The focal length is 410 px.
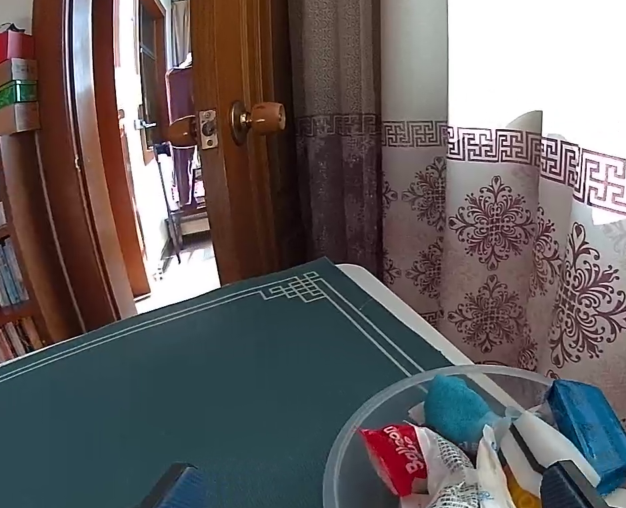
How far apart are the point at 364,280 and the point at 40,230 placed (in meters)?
1.117

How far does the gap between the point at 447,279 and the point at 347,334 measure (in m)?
0.270

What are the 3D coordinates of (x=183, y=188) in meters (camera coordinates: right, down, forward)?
(-0.857, -0.457, 2.623)

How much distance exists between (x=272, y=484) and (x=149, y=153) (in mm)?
2985

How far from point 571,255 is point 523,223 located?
0.791 feet

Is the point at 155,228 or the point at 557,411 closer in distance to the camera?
the point at 557,411

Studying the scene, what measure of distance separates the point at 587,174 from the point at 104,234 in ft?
4.746

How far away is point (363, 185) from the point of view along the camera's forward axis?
86.1 cm

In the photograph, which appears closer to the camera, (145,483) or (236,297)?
(145,483)

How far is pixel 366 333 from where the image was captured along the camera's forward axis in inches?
16.77

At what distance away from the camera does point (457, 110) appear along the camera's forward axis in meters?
0.528

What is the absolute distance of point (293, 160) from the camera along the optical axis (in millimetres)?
1014

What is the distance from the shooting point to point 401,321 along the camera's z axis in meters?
0.451

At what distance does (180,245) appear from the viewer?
3.186 m

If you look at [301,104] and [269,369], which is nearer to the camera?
[269,369]

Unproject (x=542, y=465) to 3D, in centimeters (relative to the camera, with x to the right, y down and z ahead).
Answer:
(11.2, 10.1, 15.9)

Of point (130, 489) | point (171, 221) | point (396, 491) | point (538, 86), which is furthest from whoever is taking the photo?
point (171, 221)

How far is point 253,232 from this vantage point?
0.706m

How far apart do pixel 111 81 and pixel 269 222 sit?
1.904 m

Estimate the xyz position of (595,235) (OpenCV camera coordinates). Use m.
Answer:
(0.238, -0.028, 0.294)

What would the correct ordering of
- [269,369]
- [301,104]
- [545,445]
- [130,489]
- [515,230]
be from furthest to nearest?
[301,104], [515,230], [269,369], [130,489], [545,445]

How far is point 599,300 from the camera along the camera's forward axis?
0.989 ft

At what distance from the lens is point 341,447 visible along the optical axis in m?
0.250
